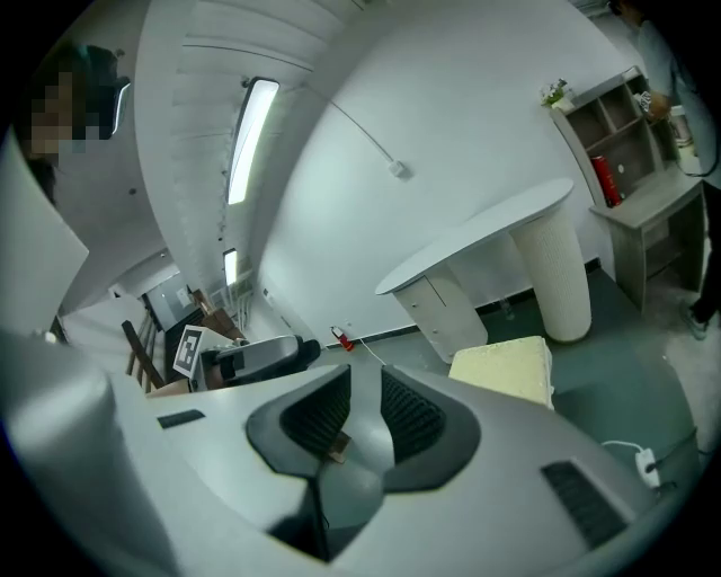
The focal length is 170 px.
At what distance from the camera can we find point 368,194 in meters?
1.192

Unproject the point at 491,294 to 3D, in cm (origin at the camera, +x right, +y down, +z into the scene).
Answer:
(92.6, 7.7, 105.1)

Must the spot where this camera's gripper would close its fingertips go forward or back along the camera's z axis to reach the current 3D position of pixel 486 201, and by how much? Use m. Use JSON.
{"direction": "forward", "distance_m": 0.704}

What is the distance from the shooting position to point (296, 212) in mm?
1647

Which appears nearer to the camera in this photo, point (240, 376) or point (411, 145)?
point (240, 376)

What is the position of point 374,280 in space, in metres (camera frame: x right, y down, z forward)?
(0.110, -0.036, 1.565)

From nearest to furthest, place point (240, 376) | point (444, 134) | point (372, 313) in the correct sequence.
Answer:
1. point (240, 376)
2. point (444, 134)
3. point (372, 313)

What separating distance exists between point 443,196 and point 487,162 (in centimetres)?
33.0

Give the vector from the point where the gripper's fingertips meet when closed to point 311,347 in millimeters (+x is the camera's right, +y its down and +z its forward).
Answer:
(-55, 24, 88)

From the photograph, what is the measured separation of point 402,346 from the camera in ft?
5.201

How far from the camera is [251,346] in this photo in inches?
5.98

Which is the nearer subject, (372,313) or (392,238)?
(392,238)

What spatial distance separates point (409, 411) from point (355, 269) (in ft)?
5.117

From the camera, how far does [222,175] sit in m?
1.294

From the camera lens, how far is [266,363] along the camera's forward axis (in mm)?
149

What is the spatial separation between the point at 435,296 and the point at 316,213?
1.312 m

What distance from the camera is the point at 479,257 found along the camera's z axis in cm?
98.8

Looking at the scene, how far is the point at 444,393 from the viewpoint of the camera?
0.067 metres

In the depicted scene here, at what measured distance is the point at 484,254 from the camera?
0.958 m

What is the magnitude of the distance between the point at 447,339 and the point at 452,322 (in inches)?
4.42

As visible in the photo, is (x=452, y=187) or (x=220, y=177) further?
(x=220, y=177)

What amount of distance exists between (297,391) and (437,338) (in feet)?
3.301

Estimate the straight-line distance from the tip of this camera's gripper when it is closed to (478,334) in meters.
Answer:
1.092

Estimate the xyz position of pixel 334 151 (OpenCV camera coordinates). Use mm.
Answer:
(-228, -1050, 1141)

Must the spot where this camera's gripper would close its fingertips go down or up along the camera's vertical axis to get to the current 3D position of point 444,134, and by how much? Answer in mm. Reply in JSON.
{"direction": "up", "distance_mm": 915}

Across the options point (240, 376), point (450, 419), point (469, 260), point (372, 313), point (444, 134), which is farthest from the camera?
point (372, 313)

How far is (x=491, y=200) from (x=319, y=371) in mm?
1170
